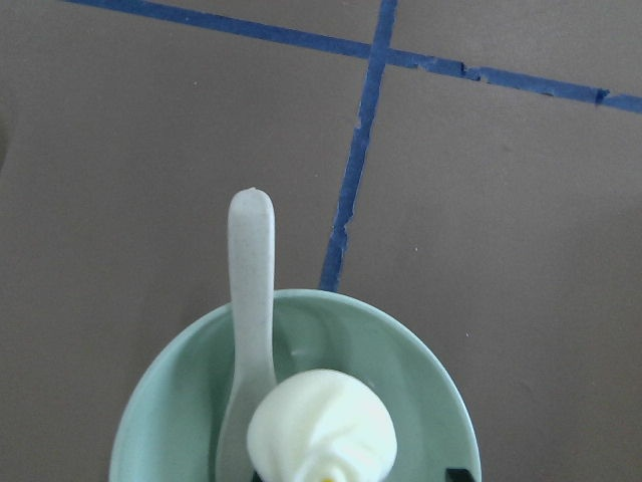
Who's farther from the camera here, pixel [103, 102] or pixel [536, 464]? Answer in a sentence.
Out of pixel [103, 102] and pixel [536, 464], the one further from the camera is pixel [103, 102].
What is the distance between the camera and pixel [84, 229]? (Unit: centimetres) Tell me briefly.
Pixel [84, 229] has a depth from the camera of 25.0 cm.
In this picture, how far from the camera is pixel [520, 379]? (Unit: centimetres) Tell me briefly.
The range from the camera to pixel [520, 379] is 23.6 cm.
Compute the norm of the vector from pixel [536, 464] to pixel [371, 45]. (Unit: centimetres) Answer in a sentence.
Measured in 3D, the distance from pixel [536, 464] to pixel [371, 45] is 24.0 cm.
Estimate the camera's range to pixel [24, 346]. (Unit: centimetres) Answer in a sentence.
From the look of it, pixel [24, 346] is 23.9 cm from the camera.
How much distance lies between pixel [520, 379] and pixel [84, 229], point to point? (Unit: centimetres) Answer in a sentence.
A string stretched from pixel [520, 379] to pixel [84, 229] would measure 24.2 cm.
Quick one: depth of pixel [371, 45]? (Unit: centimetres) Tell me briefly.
Pixel [371, 45] sits 26.9 cm from the camera.
